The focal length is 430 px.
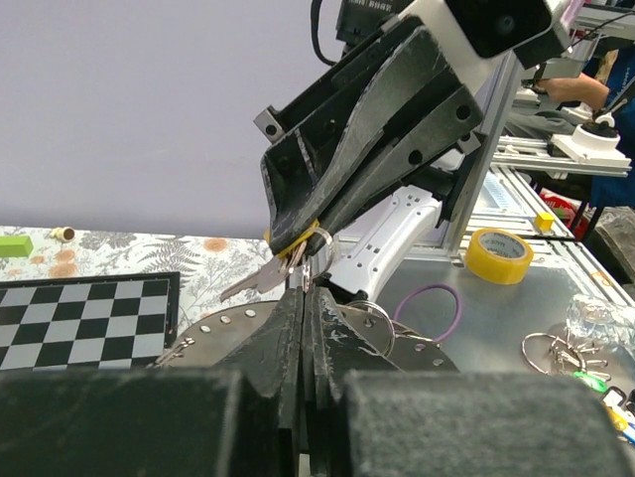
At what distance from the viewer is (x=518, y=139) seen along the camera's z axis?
4.197ft

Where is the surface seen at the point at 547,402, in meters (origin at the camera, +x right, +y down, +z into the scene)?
(0.017, 0.012, 0.032)

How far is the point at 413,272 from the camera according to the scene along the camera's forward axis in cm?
73.1

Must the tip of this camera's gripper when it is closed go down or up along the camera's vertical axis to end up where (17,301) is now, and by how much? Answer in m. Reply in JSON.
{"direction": "down", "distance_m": 0.065}

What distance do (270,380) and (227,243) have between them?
695 millimetres

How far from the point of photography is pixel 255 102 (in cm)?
66.3

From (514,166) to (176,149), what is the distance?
0.89 meters

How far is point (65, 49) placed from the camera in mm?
603

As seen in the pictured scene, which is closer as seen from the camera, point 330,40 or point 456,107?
point 456,107

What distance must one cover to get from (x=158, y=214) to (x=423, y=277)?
0.48 m

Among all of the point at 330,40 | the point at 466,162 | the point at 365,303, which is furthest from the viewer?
the point at 330,40

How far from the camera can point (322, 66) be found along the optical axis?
0.64m

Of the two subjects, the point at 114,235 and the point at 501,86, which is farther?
the point at 114,235

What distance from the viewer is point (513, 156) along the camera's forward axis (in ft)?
3.81

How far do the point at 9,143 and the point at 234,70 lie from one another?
383 millimetres

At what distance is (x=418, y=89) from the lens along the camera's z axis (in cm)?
19.6

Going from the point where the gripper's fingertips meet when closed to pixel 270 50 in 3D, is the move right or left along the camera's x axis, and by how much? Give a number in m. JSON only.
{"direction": "left", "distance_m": 0.066}

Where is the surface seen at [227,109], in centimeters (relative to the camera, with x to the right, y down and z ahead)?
(-14.0, -20.0, 66.5)

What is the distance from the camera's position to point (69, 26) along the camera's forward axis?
1.927 ft

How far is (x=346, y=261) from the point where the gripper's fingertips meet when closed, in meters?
0.34

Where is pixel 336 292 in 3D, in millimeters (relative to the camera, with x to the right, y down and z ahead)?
(21, 58, 454)

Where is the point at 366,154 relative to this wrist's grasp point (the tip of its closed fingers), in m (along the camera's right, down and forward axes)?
(0.024, -0.057, 0.038)

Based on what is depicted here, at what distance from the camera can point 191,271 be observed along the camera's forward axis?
68.0 centimetres

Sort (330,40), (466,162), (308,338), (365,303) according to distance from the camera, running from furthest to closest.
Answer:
1. (330,40)
2. (466,162)
3. (365,303)
4. (308,338)

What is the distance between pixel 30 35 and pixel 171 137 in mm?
226

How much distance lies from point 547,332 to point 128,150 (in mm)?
719

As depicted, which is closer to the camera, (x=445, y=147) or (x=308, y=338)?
(x=308, y=338)
